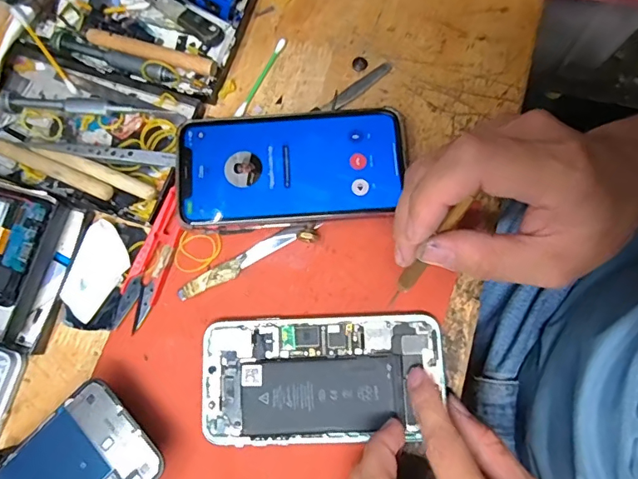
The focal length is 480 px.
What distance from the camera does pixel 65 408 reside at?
27.9 centimetres

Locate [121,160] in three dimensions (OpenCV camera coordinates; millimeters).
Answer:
(-137, -55, 328)

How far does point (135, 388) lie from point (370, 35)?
295mm

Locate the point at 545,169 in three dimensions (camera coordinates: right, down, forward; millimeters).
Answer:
(88, -27, 187)

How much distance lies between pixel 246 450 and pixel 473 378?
0.225 m

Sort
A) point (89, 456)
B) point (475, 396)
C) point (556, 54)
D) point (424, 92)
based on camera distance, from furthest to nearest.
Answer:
1. point (556, 54)
2. point (475, 396)
3. point (424, 92)
4. point (89, 456)

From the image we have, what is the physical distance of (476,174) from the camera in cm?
18.5

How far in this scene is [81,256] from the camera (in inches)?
12.56

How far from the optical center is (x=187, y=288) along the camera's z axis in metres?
0.314

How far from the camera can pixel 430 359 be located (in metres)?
0.292

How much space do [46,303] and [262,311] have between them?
0.153 metres

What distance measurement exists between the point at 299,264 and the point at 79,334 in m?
0.159

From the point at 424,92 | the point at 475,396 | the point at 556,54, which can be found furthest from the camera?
the point at 556,54

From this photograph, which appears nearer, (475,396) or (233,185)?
(233,185)

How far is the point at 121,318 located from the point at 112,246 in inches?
1.92

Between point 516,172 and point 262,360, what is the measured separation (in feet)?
0.628

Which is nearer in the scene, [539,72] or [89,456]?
[89,456]

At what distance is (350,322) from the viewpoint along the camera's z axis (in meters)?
0.302

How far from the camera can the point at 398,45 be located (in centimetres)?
34.7

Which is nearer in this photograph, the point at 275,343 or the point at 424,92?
the point at 275,343

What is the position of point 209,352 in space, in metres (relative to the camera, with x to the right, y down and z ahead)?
(-0.070, 0.073, 0.304)

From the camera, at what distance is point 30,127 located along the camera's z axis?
13.85 inches

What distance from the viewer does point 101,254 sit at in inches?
12.58
